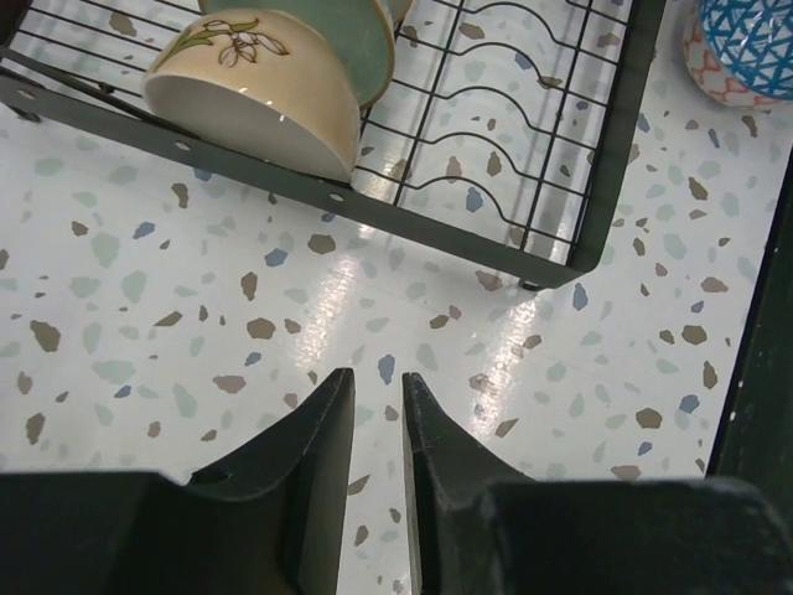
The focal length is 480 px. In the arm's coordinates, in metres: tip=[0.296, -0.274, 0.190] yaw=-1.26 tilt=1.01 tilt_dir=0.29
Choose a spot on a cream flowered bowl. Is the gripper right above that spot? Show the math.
Cream flowered bowl: at (247, 81)
Spot straight below the gripper: (379, 382)
Offset right in the picture ≈ -0.058 m
Offset up in the picture ≈ 0.130 m
Picture right, in the arm's axes = (cos(yaw), sin(yaw)) = (cos(-1.26), sin(-1.26)) = (0.306, -0.952)
Picture up, in the arm's axes = (-sin(yaw), cos(yaw)) = (0.952, 0.306)
Move = offset right × picture right + offset up × picture up = -0.058 × (0.306, -0.952) + 0.130 × (0.952, 0.306) = (0.106, 0.095) m
Goal = tip + move = (0.296, -0.274) + (0.106, 0.095) = (0.402, -0.179) m
Length of the move = √(0.106² + 0.095²) = 0.142 m
Lined up (within 0.02 m)? 0.142 ≥ 0.02, so no
